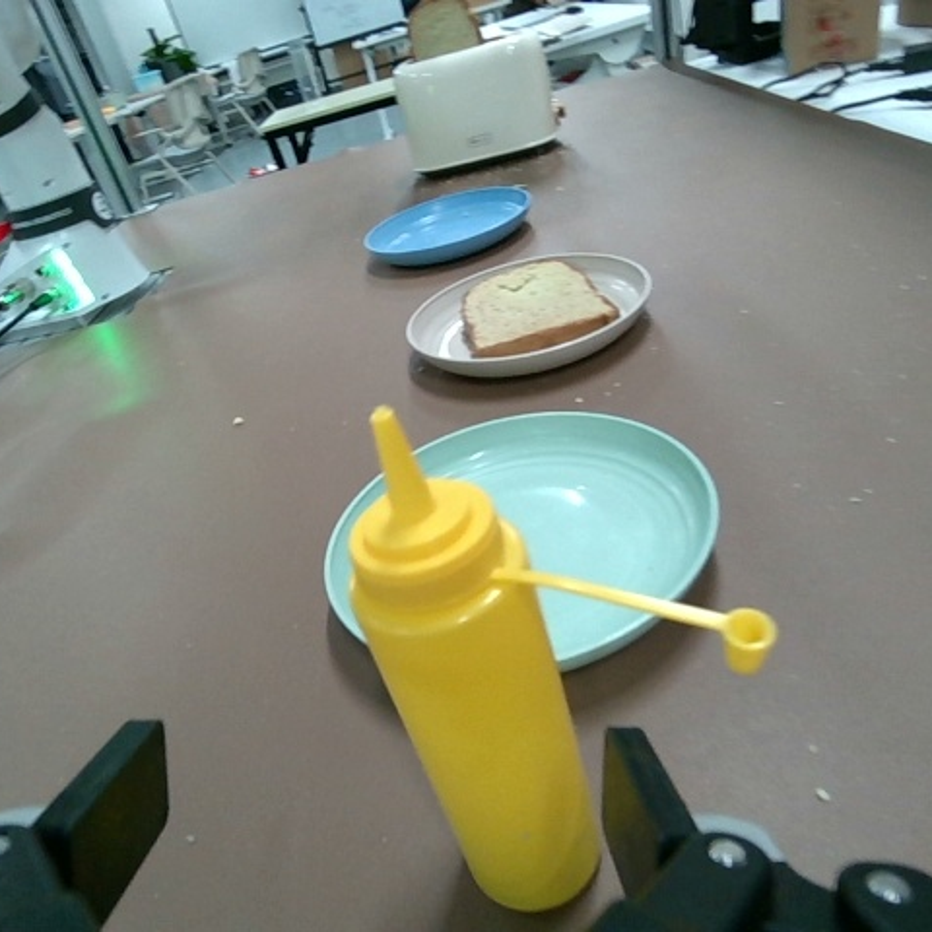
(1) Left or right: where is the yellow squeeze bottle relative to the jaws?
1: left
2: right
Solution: 2
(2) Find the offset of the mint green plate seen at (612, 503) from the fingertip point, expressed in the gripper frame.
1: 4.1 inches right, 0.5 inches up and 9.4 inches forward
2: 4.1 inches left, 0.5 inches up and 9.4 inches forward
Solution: 1
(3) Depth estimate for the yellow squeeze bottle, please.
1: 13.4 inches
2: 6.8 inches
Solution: 2
